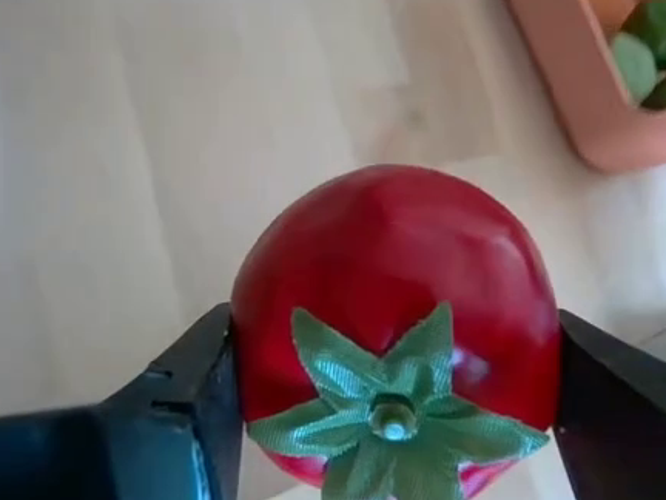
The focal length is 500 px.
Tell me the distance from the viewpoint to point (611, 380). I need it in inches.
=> 2.8
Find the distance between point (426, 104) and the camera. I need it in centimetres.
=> 26.9
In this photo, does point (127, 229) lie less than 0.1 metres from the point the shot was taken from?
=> Nope.
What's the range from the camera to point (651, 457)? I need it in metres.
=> 0.061
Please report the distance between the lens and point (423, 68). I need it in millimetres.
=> 275
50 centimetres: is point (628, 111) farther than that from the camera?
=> Nope.
